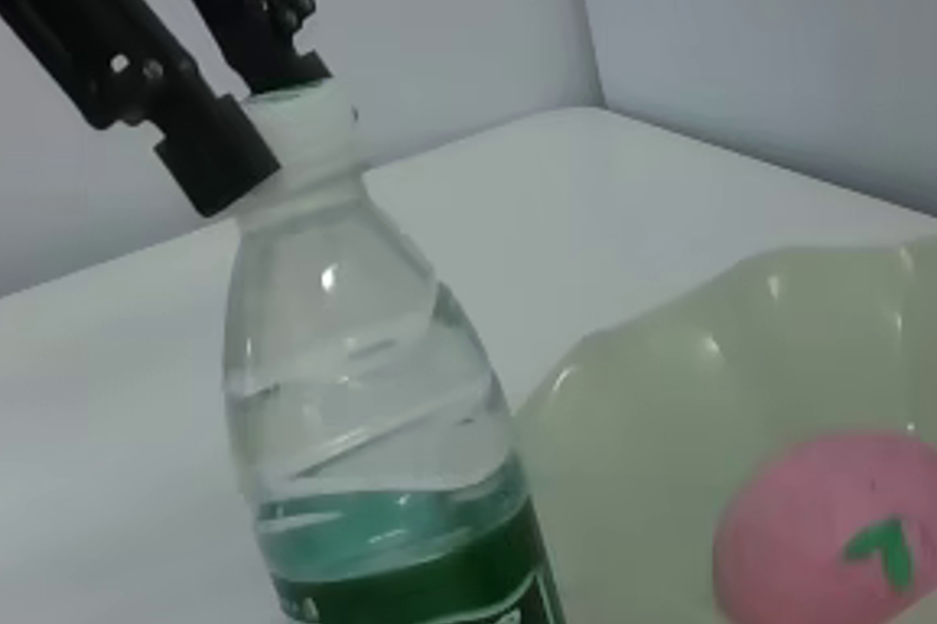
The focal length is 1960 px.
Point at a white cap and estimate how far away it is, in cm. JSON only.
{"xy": [304, 121], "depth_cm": 38.8}
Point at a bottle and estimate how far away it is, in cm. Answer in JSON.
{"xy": [369, 414], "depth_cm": 38.7}
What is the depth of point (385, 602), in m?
0.394
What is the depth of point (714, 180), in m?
0.843
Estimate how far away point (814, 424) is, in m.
0.570
